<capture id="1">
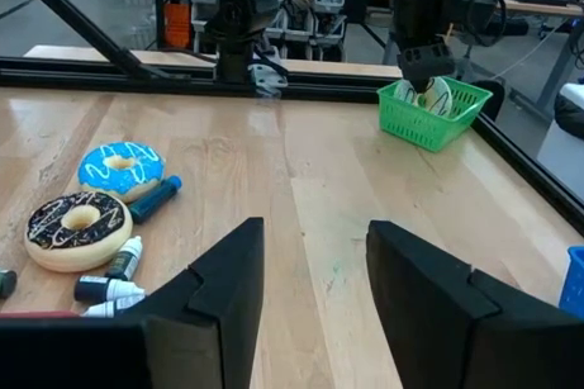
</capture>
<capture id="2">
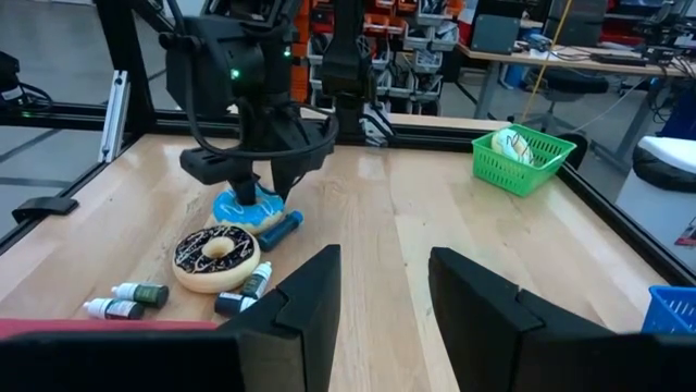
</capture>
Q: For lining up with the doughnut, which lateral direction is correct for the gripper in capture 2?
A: left
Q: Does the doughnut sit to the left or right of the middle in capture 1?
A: left
